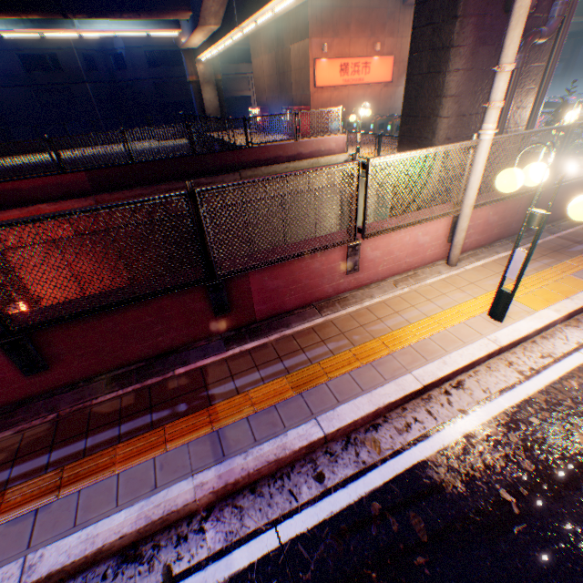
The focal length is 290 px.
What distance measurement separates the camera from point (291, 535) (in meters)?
2.61

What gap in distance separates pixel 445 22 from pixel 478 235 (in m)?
4.12

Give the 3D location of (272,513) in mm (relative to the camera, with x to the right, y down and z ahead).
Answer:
(-176, 2091, 2748)

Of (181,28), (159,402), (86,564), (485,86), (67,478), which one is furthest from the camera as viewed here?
(181,28)

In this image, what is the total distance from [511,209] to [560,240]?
1.45 m

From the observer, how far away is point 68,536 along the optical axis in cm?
254

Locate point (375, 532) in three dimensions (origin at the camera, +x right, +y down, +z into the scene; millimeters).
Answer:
(748, 2139, 2588)

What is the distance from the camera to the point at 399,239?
5168mm

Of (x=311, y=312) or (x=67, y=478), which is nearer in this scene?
(x=67, y=478)

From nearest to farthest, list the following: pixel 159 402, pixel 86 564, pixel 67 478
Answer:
pixel 86 564 → pixel 67 478 → pixel 159 402

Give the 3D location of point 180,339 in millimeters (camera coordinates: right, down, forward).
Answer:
(-1624, 702, 4277)

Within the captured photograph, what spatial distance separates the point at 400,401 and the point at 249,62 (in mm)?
48754

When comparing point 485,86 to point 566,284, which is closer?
point 566,284

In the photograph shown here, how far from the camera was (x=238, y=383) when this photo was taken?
3.79 m

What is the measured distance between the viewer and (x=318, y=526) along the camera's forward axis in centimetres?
265

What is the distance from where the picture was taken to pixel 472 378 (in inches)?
151

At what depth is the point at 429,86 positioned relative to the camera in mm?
6238

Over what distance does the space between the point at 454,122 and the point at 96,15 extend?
76.5 ft

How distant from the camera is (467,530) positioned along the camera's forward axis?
255 centimetres

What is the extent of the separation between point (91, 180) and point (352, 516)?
13.9 meters

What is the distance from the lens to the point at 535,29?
5758mm

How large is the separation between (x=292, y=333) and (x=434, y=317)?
2251 mm

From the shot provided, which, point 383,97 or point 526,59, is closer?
point 526,59
